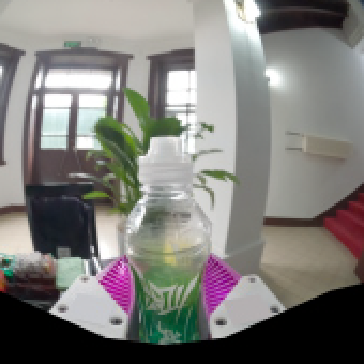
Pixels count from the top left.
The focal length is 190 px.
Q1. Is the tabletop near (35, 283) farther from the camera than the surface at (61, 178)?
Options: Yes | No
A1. No

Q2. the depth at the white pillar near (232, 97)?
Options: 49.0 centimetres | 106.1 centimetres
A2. 106.1 centimetres

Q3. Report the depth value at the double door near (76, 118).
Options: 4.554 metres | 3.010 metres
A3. 3.010 metres

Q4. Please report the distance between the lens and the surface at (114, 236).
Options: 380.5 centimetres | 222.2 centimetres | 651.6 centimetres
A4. 222.2 centimetres

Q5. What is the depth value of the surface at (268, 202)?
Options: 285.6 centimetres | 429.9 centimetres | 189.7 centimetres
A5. 285.6 centimetres

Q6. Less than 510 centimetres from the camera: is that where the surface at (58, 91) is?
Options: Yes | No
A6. Yes

